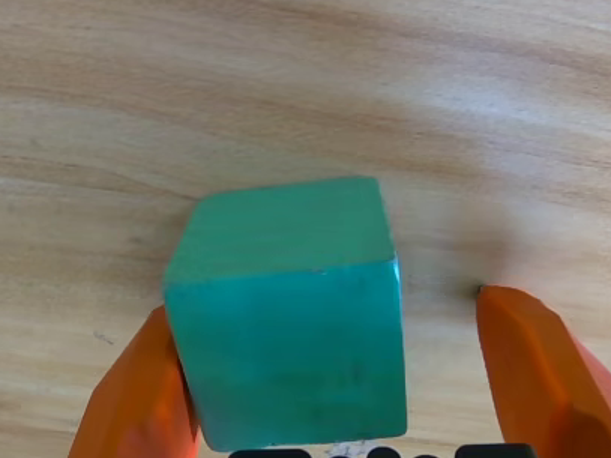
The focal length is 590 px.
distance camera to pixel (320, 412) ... 0.111 m.
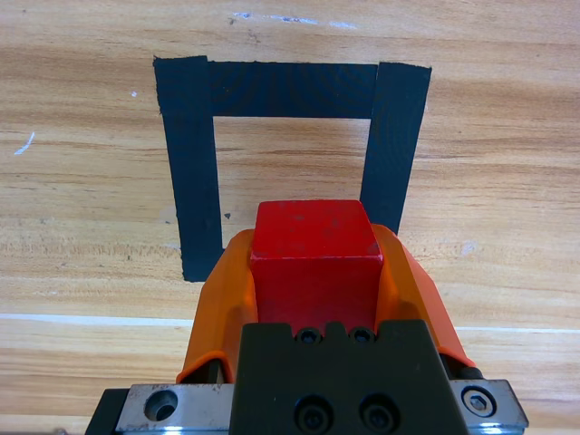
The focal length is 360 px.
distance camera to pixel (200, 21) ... 0.124 m.
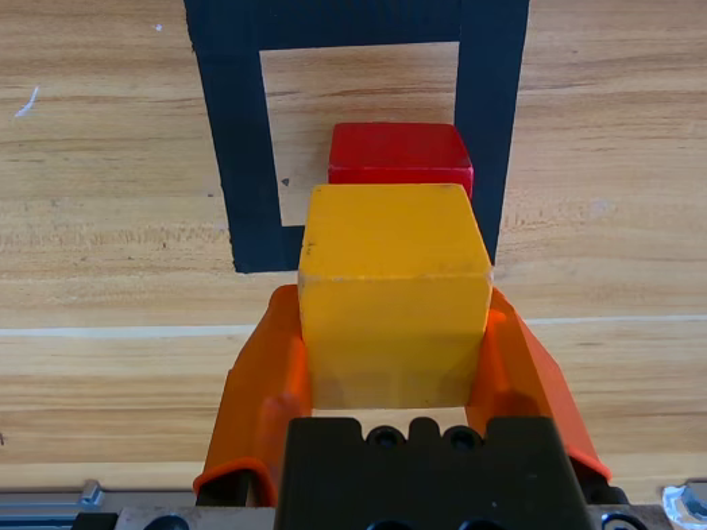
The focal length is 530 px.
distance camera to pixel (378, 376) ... 0.123 m.
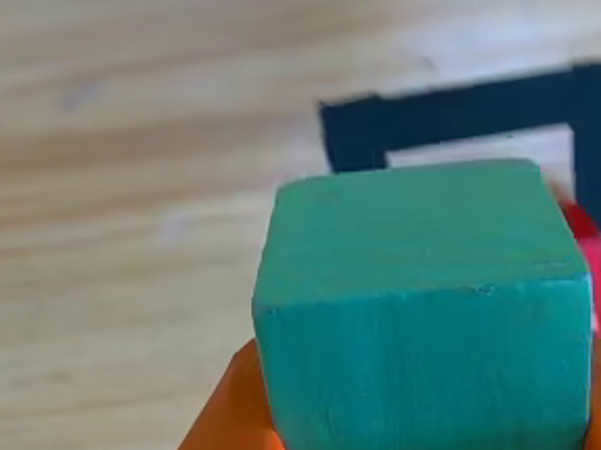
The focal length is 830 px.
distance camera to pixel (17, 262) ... 0.299 m.
